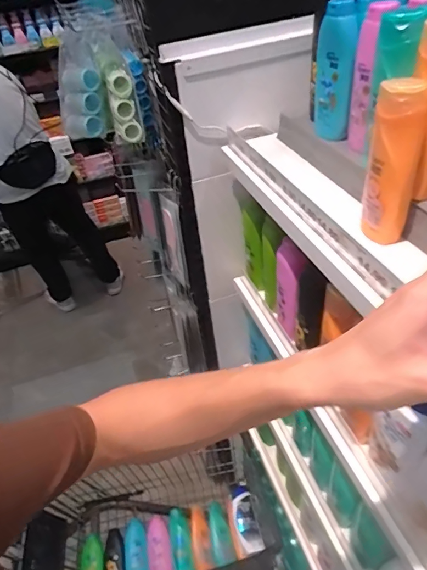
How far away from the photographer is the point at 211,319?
38.94 inches

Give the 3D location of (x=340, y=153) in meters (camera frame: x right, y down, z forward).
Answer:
(0.181, -0.188, 0.611)

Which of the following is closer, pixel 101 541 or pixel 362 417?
pixel 362 417

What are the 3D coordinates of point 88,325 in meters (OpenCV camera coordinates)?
(-0.626, 0.205, 2.135)

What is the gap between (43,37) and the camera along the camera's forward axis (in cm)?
186.5

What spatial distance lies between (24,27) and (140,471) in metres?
1.870

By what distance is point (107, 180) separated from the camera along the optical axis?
2358 millimetres

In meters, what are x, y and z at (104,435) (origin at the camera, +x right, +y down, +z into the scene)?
(-0.101, 0.140, 0.395)

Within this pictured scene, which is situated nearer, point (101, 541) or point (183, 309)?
point (183, 309)

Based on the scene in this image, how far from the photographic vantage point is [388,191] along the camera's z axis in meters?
0.450

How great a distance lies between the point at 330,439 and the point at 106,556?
74.2 cm

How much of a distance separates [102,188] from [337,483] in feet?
6.649

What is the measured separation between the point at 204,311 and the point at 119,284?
53.52 inches

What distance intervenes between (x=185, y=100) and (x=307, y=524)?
93.0 centimetres

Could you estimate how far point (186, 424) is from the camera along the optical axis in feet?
1.200

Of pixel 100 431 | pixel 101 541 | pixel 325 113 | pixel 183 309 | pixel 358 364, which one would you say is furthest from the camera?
pixel 101 541

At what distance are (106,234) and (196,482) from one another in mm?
1674

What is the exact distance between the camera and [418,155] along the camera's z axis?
425 mm

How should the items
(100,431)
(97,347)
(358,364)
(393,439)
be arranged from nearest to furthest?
(358,364) < (100,431) < (393,439) < (97,347)

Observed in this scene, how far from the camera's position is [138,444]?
392 millimetres

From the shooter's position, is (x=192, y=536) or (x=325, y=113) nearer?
(x=325, y=113)

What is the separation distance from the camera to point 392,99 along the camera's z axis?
0.395 metres

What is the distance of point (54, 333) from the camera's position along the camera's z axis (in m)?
2.143
